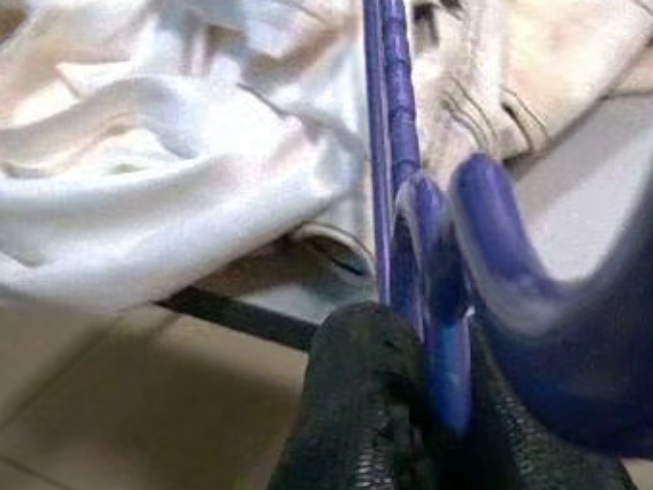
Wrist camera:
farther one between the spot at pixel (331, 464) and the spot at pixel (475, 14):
the spot at pixel (475, 14)
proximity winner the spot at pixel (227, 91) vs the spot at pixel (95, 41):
the spot at pixel (227, 91)
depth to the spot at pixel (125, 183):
10 in
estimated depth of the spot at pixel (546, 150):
14 in
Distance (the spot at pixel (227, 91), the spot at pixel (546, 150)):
6 in
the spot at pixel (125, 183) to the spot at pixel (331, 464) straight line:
8 in
